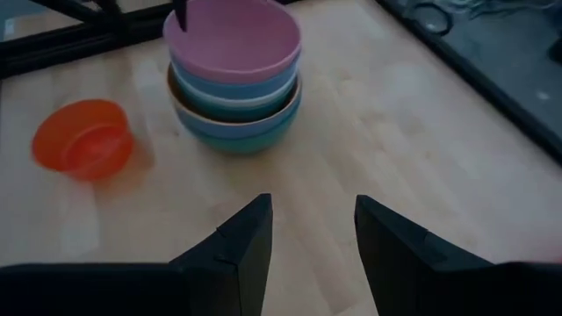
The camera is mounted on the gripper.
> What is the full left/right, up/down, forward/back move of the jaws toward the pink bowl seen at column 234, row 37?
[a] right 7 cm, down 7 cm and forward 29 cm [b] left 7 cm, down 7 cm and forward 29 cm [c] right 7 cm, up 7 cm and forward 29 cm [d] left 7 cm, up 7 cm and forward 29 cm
d
